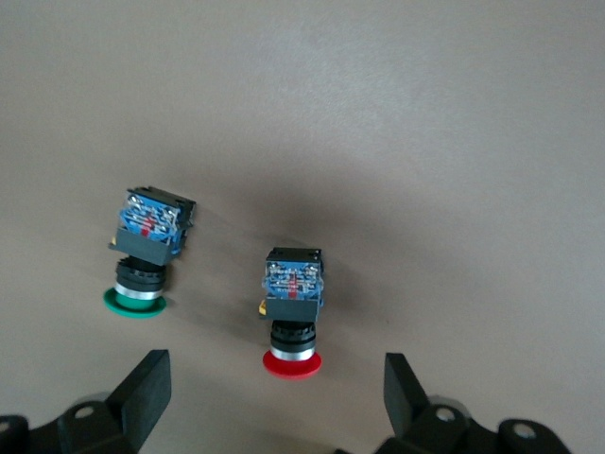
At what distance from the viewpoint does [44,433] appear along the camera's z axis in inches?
4.12

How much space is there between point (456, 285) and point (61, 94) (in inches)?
11.01

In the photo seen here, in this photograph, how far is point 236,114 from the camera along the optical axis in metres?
0.223

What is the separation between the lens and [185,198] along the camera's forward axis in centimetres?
23.7

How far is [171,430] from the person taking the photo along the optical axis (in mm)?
284

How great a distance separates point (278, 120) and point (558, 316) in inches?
8.72

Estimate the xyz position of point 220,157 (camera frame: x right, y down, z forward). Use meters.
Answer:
(-0.053, -0.045, 0.230)

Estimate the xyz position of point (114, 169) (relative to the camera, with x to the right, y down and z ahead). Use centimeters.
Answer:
(-12.4, -3.8, 23.7)

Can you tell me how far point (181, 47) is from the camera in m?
0.216

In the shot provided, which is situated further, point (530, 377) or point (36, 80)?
point (530, 377)

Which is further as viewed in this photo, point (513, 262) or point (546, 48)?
point (513, 262)

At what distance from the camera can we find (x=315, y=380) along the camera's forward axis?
26.5 cm

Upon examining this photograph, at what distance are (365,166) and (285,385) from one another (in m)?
0.166

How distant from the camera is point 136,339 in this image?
0.267 m

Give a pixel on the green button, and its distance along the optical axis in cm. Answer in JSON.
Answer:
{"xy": [143, 255], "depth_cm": 21.8}

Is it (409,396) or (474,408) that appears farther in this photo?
(474,408)

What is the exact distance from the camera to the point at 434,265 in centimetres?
23.7

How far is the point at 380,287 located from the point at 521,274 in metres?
0.090
